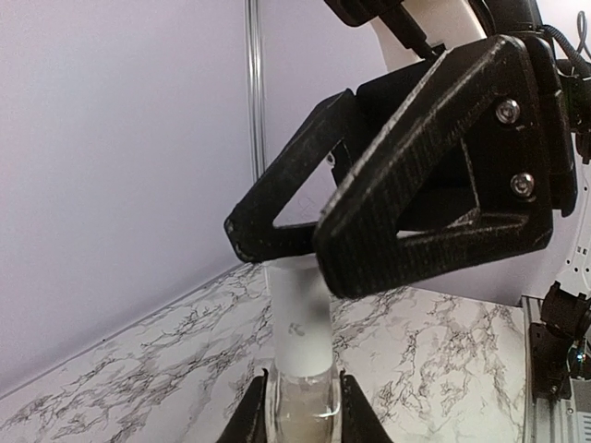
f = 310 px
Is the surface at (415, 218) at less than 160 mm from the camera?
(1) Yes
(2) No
1
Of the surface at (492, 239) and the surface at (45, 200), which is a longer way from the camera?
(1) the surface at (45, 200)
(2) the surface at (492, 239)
1
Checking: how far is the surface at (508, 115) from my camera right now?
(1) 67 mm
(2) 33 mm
1
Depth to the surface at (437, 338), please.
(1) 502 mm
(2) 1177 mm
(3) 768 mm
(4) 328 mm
1
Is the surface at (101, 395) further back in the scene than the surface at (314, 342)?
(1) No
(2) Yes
2
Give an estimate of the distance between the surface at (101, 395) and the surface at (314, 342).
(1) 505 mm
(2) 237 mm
1
